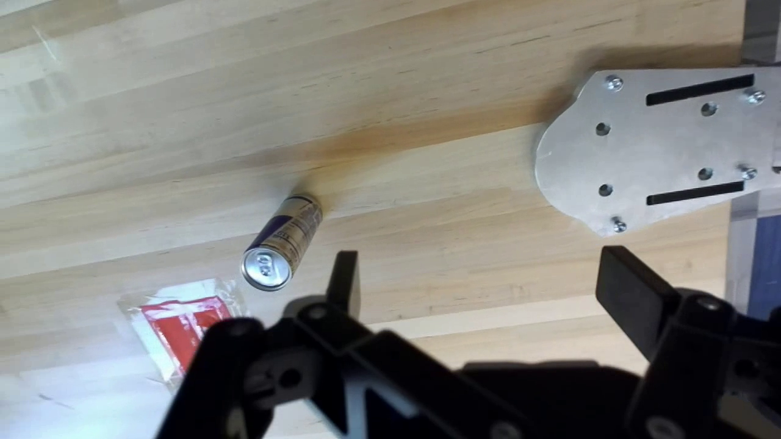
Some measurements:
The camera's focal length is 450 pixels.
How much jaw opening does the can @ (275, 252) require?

5.1 centimeters

